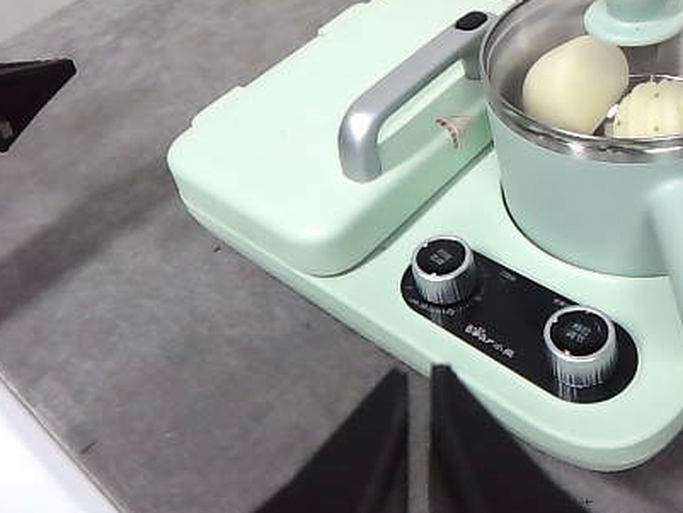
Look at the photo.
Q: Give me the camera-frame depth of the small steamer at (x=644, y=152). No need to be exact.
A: around 32 centimetres
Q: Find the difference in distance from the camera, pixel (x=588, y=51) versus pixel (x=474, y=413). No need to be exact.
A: around 30 centimetres
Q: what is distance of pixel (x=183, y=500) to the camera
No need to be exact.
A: around 43 centimetres
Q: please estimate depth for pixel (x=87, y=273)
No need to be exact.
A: around 57 centimetres
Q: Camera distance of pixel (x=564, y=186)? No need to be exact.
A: around 35 centimetres
